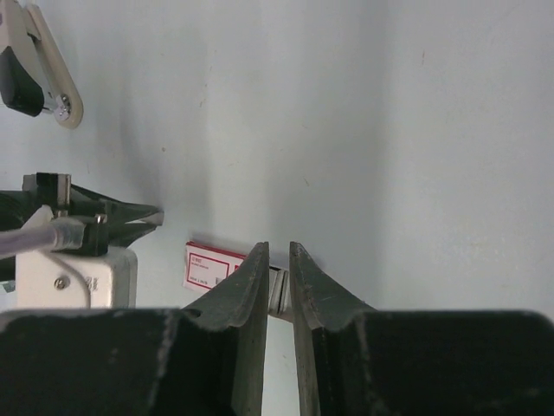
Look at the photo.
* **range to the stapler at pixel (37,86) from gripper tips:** 32.9 cm.
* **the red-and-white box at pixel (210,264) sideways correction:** 5.9 cm to the left.
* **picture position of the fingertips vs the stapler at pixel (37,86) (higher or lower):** Lower.
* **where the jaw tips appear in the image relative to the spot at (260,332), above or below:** Above.
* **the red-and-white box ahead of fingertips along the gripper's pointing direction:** 6.6 cm.
